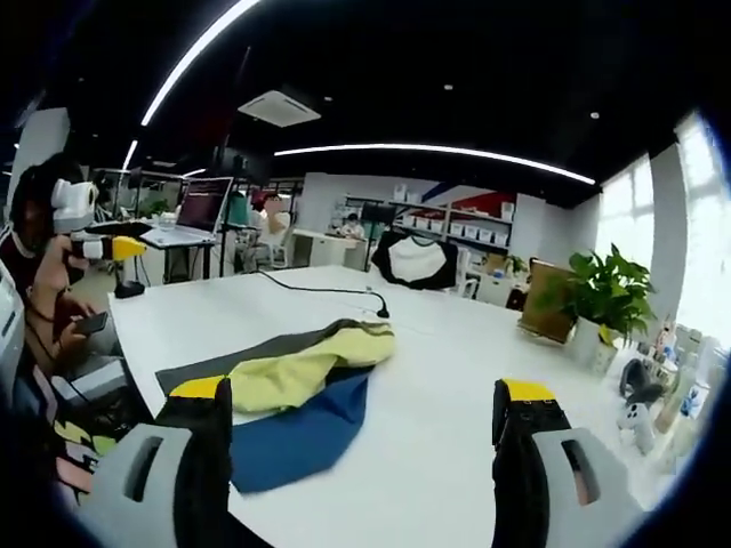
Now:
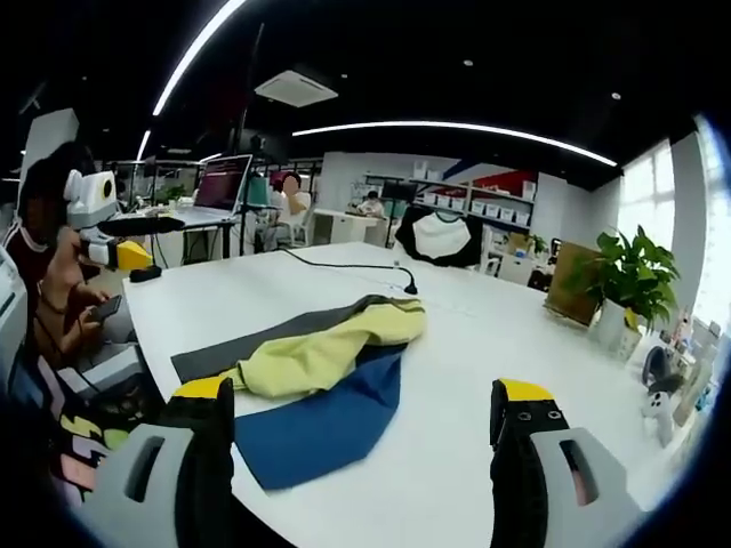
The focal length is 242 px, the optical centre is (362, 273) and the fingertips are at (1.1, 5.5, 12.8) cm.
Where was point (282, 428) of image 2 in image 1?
[256, 440]
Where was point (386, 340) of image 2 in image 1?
[353, 363]
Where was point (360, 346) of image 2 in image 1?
[328, 368]
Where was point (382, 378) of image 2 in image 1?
[349, 397]
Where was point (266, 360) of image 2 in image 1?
[242, 378]
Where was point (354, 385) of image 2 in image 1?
[323, 403]
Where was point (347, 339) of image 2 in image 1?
[317, 362]
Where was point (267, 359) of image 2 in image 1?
[243, 377]
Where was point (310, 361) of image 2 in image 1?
[282, 380]
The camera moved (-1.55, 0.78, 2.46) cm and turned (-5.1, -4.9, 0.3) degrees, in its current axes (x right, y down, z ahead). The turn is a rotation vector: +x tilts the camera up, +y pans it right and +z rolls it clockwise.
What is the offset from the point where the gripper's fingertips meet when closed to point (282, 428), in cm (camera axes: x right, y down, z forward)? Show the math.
Match in image 1: (256, 440)
Lens distortion: too large to triangulate
Estimated depth ≈ 19.0 cm
Right of the camera ≈ -7.8 cm
Down from the camera ≈ 15.1 cm
Offset = (right, down, depth) - fingertips = (-7.8, 15.1, 19.0) - (1.1, 5.5, 12.8) = (-8.9, 9.6, 6.2) cm
Between the fingers? no
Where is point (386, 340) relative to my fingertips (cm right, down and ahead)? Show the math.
Match in image 1: (353, 363)
Lens distortion: too large to triangulate
Estimated depth ≈ 32.8 cm
Right of the camera ≈ 3.4 cm
Down from the camera ≈ 9.4 cm
Offset = (right, down, depth) - fingertips = (3.4, 9.4, 32.8) - (1.1, 5.5, 12.8) = (2.3, 3.9, 20.0) cm
Between the fingers? no
